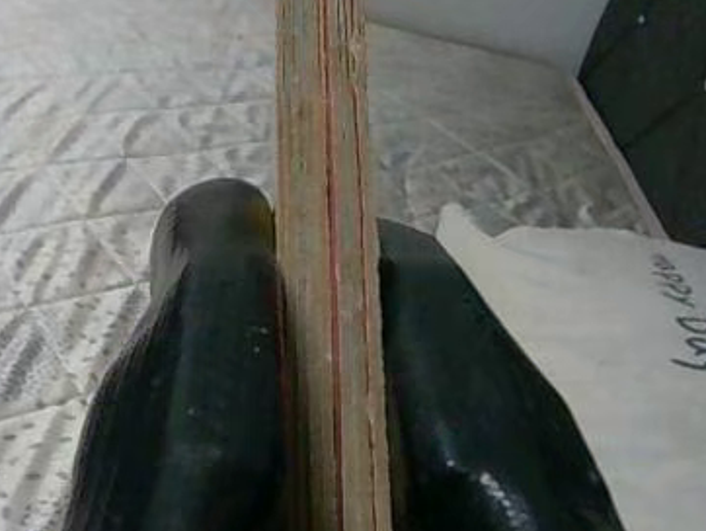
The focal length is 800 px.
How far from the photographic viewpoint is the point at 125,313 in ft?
2.11

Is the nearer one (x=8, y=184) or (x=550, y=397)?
(x=550, y=397)

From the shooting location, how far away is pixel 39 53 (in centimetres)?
96.7

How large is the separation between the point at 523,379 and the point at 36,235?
0.69 meters

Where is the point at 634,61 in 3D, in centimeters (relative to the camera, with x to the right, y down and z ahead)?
(41.7, -30.6, 122.0)

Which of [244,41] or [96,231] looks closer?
[96,231]

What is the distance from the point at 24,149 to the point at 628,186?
787mm

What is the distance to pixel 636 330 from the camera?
55.9cm

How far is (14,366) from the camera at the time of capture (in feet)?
1.86

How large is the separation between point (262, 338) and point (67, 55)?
102.6 centimetres

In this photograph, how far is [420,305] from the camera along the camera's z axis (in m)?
0.07

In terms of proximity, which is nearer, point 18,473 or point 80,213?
point 18,473

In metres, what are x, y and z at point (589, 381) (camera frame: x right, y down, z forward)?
(0.145, 0.070, 0.526)

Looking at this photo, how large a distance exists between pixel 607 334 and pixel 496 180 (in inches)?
19.72

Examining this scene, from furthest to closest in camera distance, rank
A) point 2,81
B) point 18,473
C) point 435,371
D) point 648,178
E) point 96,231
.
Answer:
point 648,178 > point 2,81 > point 96,231 > point 18,473 > point 435,371

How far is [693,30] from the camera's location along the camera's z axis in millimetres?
1074

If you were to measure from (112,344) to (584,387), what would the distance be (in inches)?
13.46

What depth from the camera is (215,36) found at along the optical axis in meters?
1.17

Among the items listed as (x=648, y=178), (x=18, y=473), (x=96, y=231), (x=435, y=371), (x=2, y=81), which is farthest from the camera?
(x=648, y=178)

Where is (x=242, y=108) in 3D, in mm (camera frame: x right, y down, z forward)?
(-142, -202, 1001)

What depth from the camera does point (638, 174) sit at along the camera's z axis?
112.7 centimetres

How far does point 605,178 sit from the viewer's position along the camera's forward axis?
44.24 inches

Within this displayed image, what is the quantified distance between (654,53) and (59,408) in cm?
96.7
